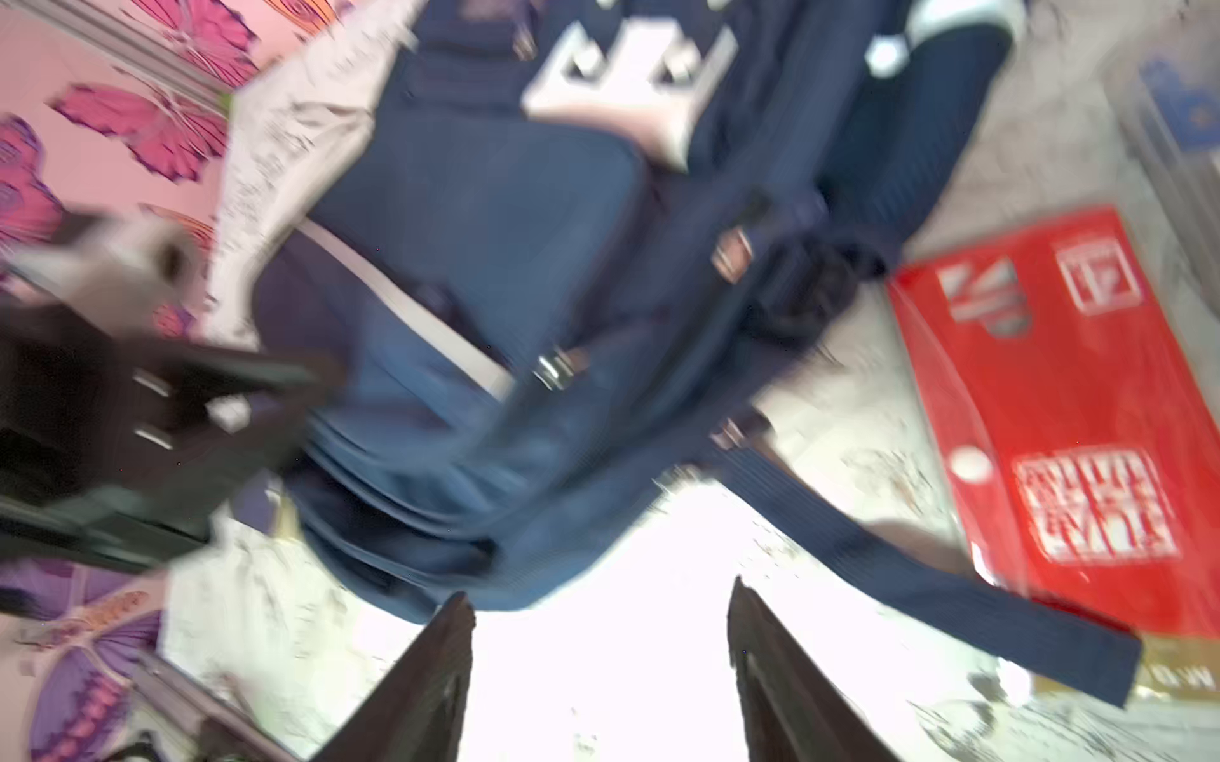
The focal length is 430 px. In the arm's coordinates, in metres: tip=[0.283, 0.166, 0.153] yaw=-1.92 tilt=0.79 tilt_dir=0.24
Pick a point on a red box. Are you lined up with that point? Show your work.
Red box: at (1069, 409)
Going straight down, the gripper lands at: (741, 525)
Error right in the picture ≈ 0.126 m
Error up in the picture ≈ 0.051 m
Picture right, in the arm's axes = (cos(yaw), sin(yaw)) = (cos(-1.92), sin(-1.92)) = (-0.342, -0.940)
Picture up, in the arm's axes = (-sin(yaw), cos(yaw)) = (0.940, -0.342)
Move = error right × picture right + error up × picture up = 0.126 × (-0.342, -0.940) + 0.051 × (0.940, -0.342) = (0.005, -0.136) m
Goal = tip + move = (0.283, 0.166) + (0.005, -0.136) = (0.288, 0.030) m
Length of the move = √(0.005² + (-0.136)²) = 0.136 m
Lined up (within 0.02 m)? 0.136 ≥ 0.02, so no
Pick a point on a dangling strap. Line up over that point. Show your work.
Dangling strap: at (921, 573)
Going straight down, the gripper lands at: (741, 525)
Error right in the picture ≈ 0.073 m
Error up in the picture ≈ -0.012 m
Picture right, in the arm's axes = (cos(yaw), sin(yaw)) = (cos(-1.92), sin(-1.92)) = (-0.342, -0.940)
Picture up, in the arm's axes = (-sin(yaw), cos(yaw)) = (0.940, -0.342)
Move = error right × picture right + error up × picture up = 0.073 × (-0.342, -0.940) + (-0.012) × (0.940, -0.342) = (-0.036, -0.065) m
Goal = tip + move = (0.283, 0.166) + (-0.036, -0.065) = (0.247, 0.101) m
Length of the move = √((-0.036)² + (-0.065)²) = 0.074 m
Lined up already (within 0.02 m)? 0.074 ≥ 0.02, so no
